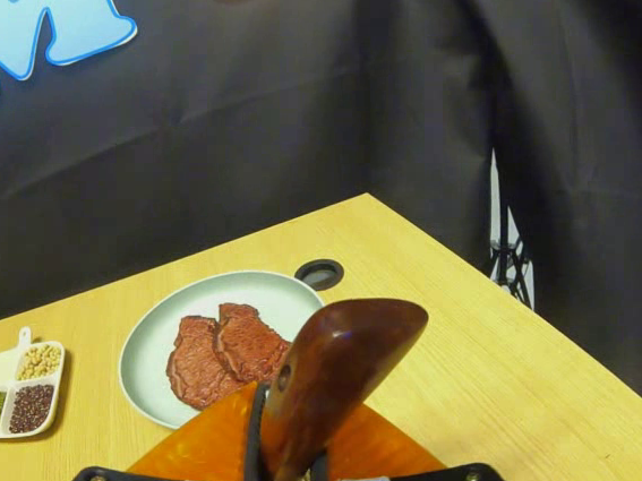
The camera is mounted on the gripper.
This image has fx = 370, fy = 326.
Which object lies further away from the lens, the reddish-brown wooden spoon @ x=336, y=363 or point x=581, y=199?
point x=581, y=199
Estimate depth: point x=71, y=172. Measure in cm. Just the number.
44.8
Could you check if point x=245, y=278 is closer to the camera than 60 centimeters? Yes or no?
Yes.
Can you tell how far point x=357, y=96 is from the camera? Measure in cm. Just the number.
57.7
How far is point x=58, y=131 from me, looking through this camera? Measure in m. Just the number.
0.415
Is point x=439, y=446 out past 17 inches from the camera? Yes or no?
No.
